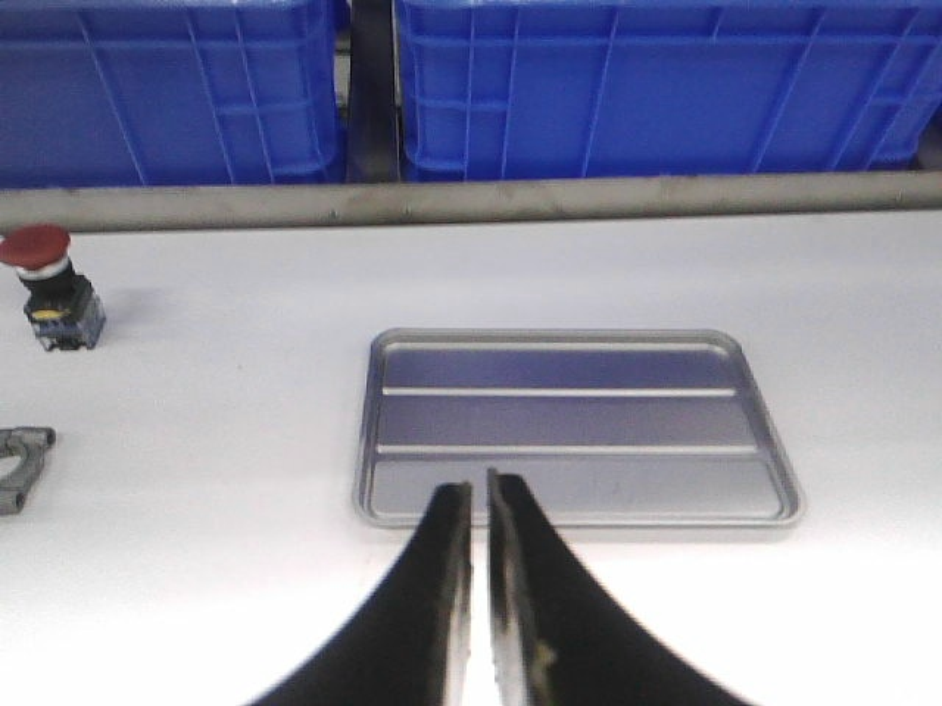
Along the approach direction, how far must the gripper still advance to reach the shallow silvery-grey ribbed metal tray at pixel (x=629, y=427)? 28.1 cm from the fingertips.
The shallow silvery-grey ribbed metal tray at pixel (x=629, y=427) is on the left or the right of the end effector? Hmm, right.
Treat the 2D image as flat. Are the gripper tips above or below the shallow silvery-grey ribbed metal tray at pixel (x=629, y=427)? In the 2D image, the gripper tips are below the shallow silvery-grey ribbed metal tray at pixel (x=629, y=427).
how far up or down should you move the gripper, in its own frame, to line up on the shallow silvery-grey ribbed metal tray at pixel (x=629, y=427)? The gripper should go 12.7 cm down.
